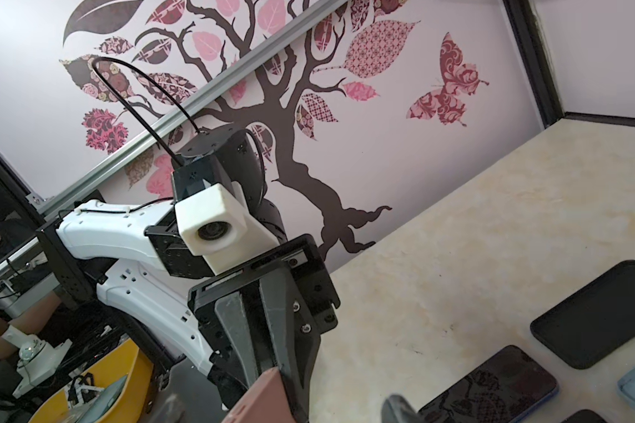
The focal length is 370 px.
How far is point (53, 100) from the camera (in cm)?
70.5
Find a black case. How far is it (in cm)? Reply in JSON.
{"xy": [605, 314], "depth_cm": 42.2}
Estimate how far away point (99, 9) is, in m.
0.676
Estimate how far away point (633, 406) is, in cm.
34.8
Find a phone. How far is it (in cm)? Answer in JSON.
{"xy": [509, 383], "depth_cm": 41.6}
